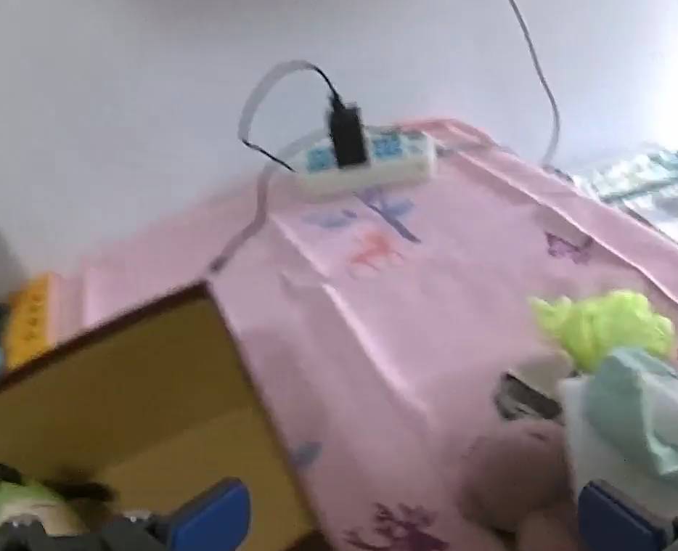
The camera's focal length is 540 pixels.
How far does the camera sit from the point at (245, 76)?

Maybe 54.9 cm.

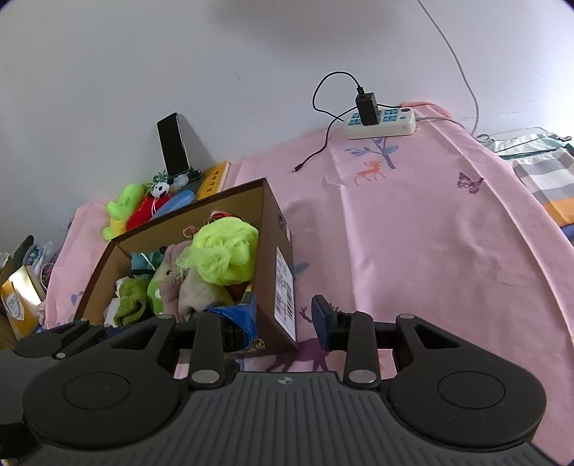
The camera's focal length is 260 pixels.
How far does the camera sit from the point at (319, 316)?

Maybe 10.9 cm.

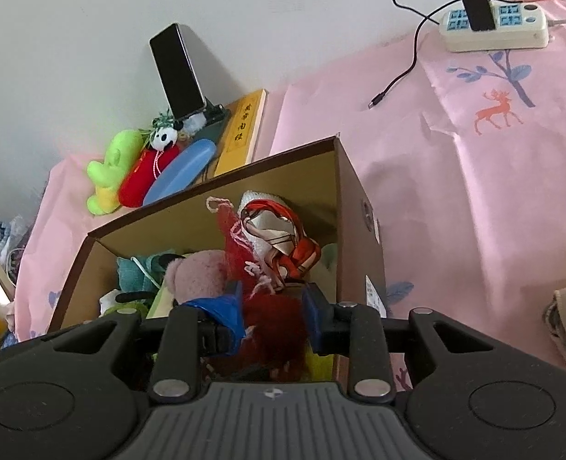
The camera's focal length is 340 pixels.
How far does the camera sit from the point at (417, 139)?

Maybe 34.0 cm.

